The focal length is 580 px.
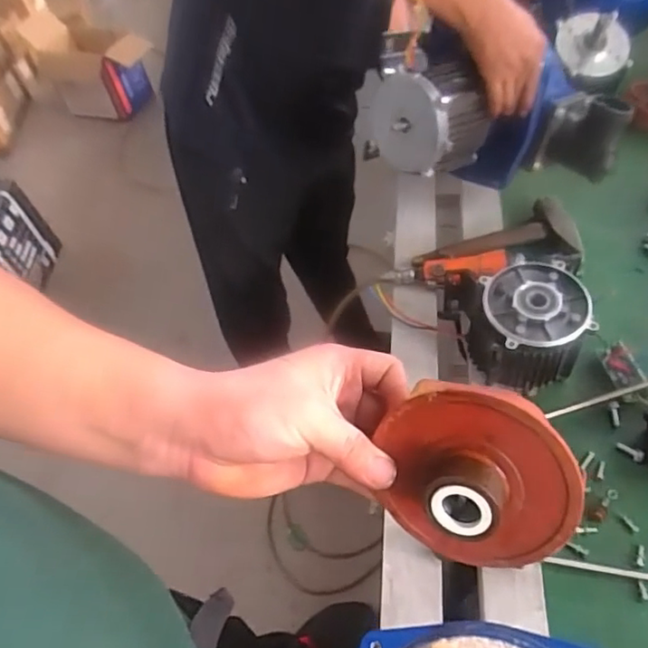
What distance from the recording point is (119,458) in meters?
0.340

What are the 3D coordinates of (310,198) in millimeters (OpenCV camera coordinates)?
(-18, -223, 1046)

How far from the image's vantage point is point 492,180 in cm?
79.9

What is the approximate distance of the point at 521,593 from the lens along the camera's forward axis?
557 mm

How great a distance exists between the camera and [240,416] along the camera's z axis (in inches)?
12.20

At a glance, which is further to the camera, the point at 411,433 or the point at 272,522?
the point at 272,522

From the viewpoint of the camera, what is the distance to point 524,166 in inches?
30.66

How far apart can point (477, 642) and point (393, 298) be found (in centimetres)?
48.0

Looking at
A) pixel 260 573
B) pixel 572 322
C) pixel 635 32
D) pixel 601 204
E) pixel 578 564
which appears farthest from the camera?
pixel 260 573

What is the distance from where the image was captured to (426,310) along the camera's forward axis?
0.786 metres

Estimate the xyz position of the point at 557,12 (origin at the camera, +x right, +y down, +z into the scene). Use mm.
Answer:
(425, -563, 1007)

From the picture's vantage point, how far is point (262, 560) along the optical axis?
1.366 meters

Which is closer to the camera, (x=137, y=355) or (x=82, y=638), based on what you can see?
(x=82, y=638)

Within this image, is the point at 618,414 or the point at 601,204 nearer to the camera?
the point at 618,414

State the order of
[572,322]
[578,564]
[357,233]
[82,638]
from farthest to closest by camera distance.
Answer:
[357,233] > [572,322] > [578,564] > [82,638]

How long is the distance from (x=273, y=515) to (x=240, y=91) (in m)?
0.961

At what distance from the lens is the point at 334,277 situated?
3.784ft

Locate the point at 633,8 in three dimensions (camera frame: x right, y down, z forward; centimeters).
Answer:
(53.6, -54.2, 94.3)

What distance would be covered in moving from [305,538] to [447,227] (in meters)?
0.824

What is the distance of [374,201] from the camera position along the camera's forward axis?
1858 millimetres

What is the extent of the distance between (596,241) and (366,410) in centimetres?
61.0

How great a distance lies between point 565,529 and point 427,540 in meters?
0.081

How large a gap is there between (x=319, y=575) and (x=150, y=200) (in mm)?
1639
